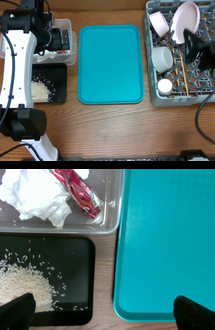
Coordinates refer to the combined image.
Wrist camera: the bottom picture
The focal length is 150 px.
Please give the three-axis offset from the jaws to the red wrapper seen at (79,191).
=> Left 4.7 cm, then up 5.2 cm, then forward 21.0 cm.
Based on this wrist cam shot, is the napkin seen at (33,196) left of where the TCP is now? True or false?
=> True.
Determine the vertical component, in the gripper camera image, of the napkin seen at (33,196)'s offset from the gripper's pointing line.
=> Up 4.7 cm.
